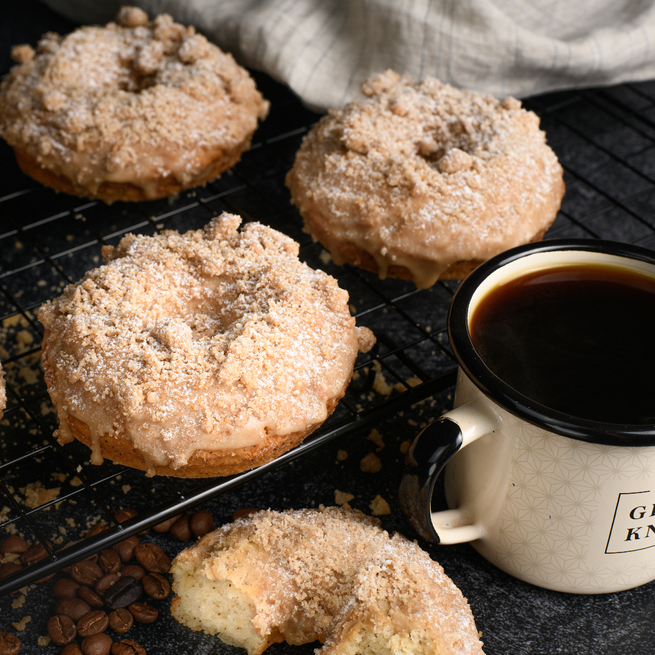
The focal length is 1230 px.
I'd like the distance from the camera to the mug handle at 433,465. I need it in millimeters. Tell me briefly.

From where the picture was taken, the mug handle at 433,465 is about 299 mm away.

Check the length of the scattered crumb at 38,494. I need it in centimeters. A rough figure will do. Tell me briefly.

End to end, the scattered crumb at 38,494 spans about 1 cm.

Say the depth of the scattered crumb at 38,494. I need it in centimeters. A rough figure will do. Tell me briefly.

The scattered crumb at 38,494 appears at a camera distance of 35 cm.

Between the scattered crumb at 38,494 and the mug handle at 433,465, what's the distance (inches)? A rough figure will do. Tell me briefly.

The distance from the scattered crumb at 38,494 to the mug handle at 433,465 is 5 in.

